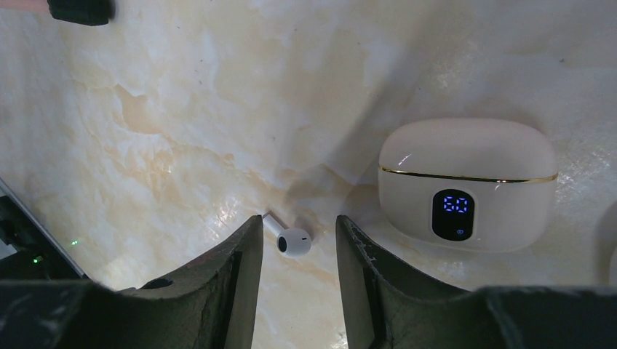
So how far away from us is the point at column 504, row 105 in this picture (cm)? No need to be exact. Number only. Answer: 10
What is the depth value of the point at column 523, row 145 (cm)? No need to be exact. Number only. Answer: 9
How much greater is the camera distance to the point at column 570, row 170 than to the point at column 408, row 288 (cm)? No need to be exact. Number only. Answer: 3
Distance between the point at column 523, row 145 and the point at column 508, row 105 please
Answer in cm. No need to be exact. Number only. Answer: 2
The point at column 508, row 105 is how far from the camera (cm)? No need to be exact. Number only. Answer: 10
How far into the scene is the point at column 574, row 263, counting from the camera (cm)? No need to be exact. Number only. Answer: 11
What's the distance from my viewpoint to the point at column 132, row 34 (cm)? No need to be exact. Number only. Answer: 18
